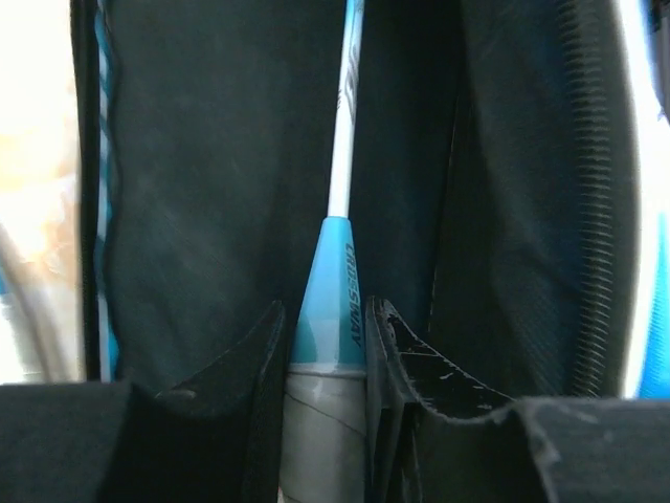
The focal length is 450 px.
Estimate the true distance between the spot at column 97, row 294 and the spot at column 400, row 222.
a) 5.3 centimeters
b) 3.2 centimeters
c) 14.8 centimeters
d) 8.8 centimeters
c
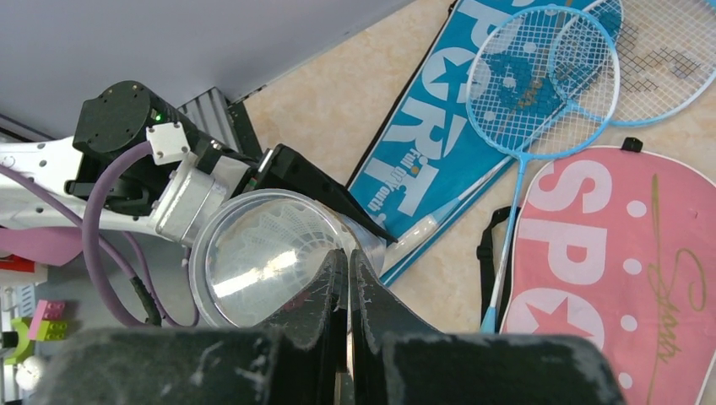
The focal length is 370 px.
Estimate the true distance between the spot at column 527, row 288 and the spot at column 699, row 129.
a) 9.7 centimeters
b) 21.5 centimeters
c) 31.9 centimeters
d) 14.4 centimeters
c
